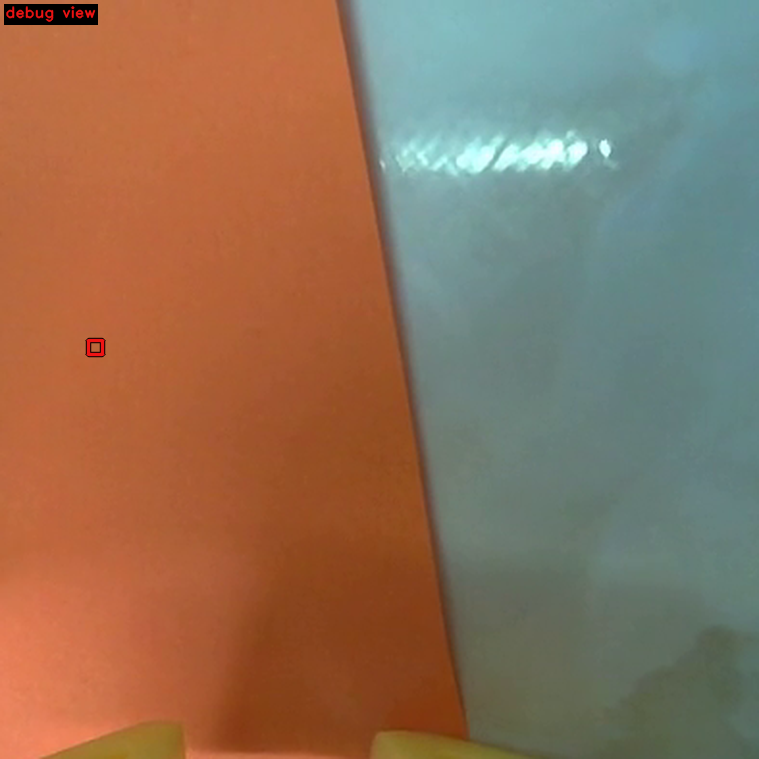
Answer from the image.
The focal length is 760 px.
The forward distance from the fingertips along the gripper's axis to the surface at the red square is 1.3 centimeters.
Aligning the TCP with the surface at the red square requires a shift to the left.
